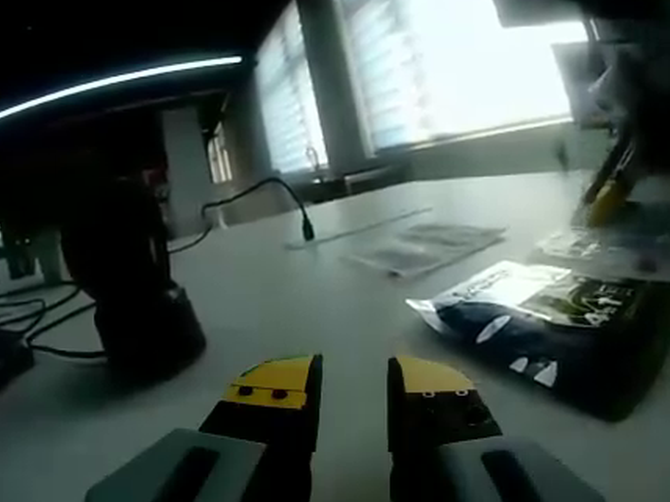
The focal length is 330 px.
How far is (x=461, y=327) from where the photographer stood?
0.648 ft

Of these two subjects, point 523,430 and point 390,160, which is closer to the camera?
point 523,430

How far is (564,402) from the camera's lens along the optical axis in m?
0.110

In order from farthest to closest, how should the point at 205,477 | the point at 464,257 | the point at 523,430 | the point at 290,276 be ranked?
the point at 290,276 → the point at 464,257 → the point at 523,430 → the point at 205,477

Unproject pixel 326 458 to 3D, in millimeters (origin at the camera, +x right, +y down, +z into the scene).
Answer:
(-4, 94, 127)

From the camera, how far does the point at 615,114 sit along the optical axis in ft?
0.827

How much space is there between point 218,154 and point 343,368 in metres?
5.412

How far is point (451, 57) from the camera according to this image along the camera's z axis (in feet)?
4.674

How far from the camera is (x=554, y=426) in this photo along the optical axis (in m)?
0.101

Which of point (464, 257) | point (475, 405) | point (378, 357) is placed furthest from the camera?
point (464, 257)

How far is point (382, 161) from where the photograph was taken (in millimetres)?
2185

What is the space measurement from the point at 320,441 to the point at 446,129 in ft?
5.833

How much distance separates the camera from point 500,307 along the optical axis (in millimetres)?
197

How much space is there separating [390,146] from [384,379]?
206.3 centimetres

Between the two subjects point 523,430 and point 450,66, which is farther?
point 450,66

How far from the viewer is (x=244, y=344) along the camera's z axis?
278 millimetres

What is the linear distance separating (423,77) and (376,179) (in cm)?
78.1

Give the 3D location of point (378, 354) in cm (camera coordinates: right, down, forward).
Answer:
(2.9, 7.1, 21.7)

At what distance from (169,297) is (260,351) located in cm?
8.6

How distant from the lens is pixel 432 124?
5.601 feet

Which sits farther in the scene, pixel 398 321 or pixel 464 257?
pixel 464 257

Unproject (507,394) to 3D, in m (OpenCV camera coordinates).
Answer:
(0.082, 0.071, 0.133)

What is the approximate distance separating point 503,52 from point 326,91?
5.286 ft
